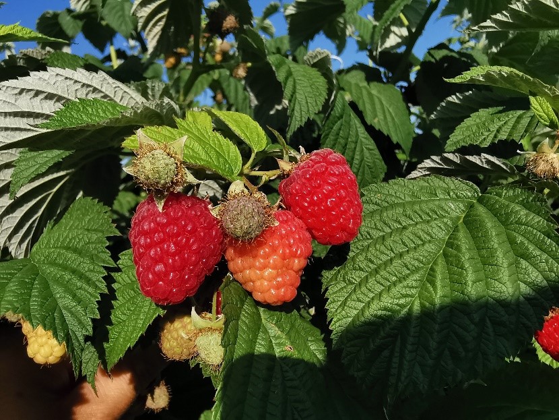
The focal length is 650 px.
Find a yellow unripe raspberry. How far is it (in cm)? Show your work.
Pixel: (178, 337)
Endpoints: (176, 313), (178, 359)
Size in the image = sqrt((178 - 176)^2 + (359 - 313)^2) = 46 px
Real size: about 1.2 cm
Distance = focal length * real size / size in the image = 650 * 1.2 / 46 = 17.0 cm
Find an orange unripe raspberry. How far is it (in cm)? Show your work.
Pixel: (271, 259)
Endpoints: (247, 290), (302, 222)
Size in the image = sqrt((302 - 247)^2 + (290 - 222)^2) = 87 px
Real size: about 2.1 cm
Distance = focal length * real size / size in the image = 650 * 2.1 / 87 = 15.7 cm
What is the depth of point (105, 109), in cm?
16.8
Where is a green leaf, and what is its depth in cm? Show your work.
Pixel: (128, 311)
Endpoints: (109, 369), (130, 251)
Size in the image = sqrt((130 - 109)^2 + (369 - 251)^2) = 120 px
Real size: about 3.1 cm
Distance = focal length * real size / size in the image = 650 * 3.1 / 120 = 16.8 cm
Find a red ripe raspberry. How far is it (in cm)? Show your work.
Pixel: (174, 247)
Endpoints: (163, 303), (183, 194)
Size in the image = sqrt((183 - 163)^2 + (303 - 194)^2) = 111 px
Real size: about 2.6 cm
Distance = focal length * real size / size in the image = 650 * 2.6 / 111 = 15.2 cm
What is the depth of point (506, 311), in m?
0.15
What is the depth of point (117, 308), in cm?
17.1
